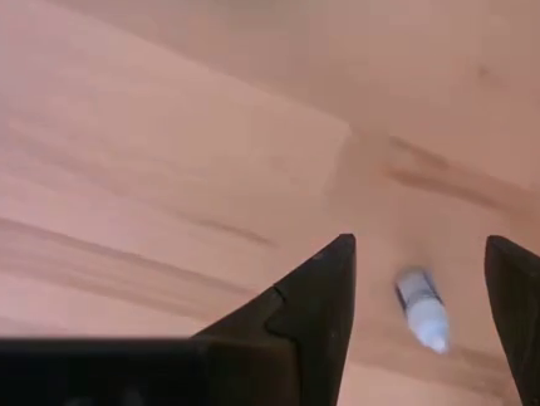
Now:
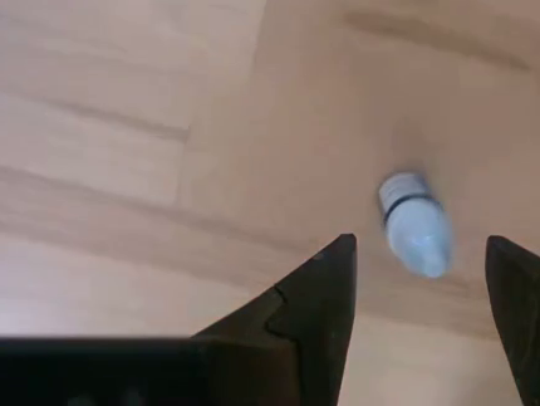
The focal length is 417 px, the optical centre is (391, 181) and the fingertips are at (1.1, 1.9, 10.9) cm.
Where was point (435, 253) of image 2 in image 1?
[440, 337]
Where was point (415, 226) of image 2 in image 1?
[426, 317]
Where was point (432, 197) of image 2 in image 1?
[435, 290]
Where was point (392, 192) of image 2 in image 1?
[408, 285]
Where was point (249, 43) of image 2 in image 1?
[324, 186]
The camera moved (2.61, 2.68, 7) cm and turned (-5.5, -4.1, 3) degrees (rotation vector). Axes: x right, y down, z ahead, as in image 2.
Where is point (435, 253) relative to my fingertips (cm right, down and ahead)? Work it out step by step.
In image 1: (440, 337)
Lens distortion: small
Corrected for the turn = (440, 337) rotated by (5.5, 4.1, -3) degrees = (476, 291)
Parallax in x = 476 − 435 = 41 px
Pixels from centre = 476 − 391 = 85 px
Depth = (focal length × move right − pixels from centre × move ahead) ÷ parallax = (417 × 2.61 − 85 × 7) ÷ 41 = (1088.37 − 595) ÷ 41 = 493.37 ÷ 41 = 12.0 cm
Right of the camera = (x − centre x) × depth ÷ focal length = (435 − 391) × 12.0 ÷ 417 = 1.3 cm
Down from the camera = (y − centre y) × depth ÷ focal length = (253 − 181) × 12.0 ÷ 417 = 2.1 cm
Offset = (right, down, depth) − fingertips = (1.3, 2.1, 12.0) − (1.1, 1.9, 10.9) = (0.2, 0.2, 1.1) cm
Between the fingers? maybe
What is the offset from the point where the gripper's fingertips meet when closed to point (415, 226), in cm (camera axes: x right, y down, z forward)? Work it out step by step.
In image 1: (426, 317)
Lens distortion: small
Corrected for the turn = (426, 317) rotated by (5.5, 4.1, -3) degrees = (461, 272)
Parallax in x = 461 − 415 = 46 px
Pixels from centre = 461 − 391 = 70 px
Depth = (focal length × move right − pixels from centre × move ahead) ÷ parallax = (417 × 2.61 − 70 × 7) ÷ 46 = (1088.37 − 490) ÷ 46 = 598.37 ÷ 46 = 13.0 cm
Right of the camera = (x − centre x) × depth ÷ focal length = (415 − 391) × 13.0 ÷ 417 = 0.7 cm
Down from the camera = (y − centre y) × depth ÷ focal length = (226 − 181) × 13.0 ÷ 417 = 1.4 cm
Offset = (right, down, depth) − fingertips = (0.7, 1.4, 13.0) − (1.1, 1.9, 10.9) = (-0.4, -0.5, 2.1) cm
Between the fingers? no
